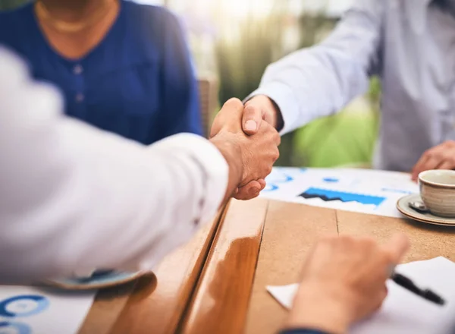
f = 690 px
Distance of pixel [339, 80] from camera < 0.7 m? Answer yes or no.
No.
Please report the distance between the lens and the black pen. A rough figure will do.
0.81 m.
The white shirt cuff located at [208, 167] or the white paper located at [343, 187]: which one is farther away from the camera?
The white paper.
